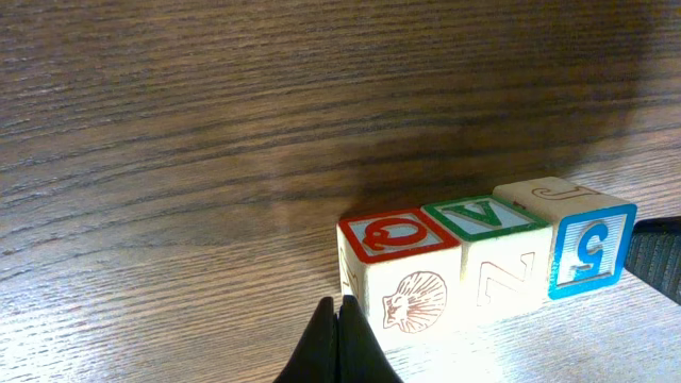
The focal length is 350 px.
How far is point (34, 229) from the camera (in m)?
0.095
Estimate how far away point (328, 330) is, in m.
0.073
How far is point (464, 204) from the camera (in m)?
0.121
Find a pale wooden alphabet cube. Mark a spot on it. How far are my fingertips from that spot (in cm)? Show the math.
Where the fingertips would meet: pixel (337, 314), depth ≈ 9.5 cm
Pale wooden alphabet cube: pixel (590, 216), depth ≈ 10.5 cm
Forward = object depth - fingertip depth = 10.5 - 9.5 = 1.0 cm
Right of the fingertips ≈ 7.7 cm
Down from the fingertips ≈ -2.6 cm
Distance = √(forward² + right² + down²) = √(1.0² + 7.7² + (-2.6)²) = 8.2 cm
